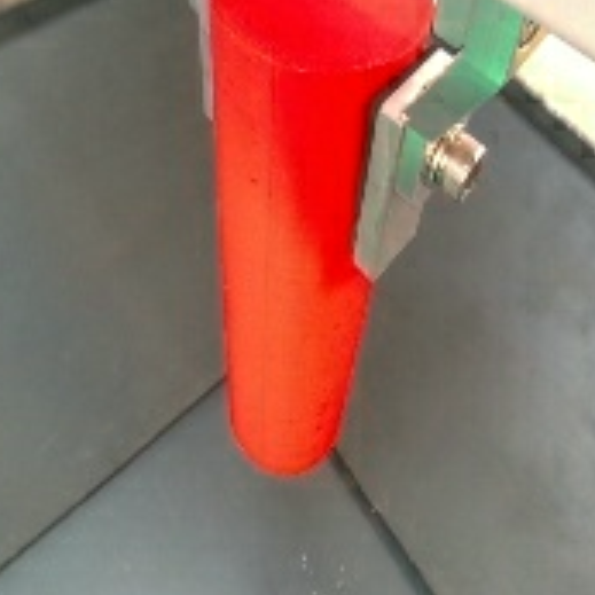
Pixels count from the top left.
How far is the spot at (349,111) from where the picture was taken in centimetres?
12.5 cm

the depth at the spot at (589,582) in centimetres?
30.6 cm

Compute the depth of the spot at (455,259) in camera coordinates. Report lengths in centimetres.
34.5 cm

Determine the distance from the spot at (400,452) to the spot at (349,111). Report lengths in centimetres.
26.0 cm

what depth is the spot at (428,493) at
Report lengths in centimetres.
34.6 cm

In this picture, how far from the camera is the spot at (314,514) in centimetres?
36.9 cm

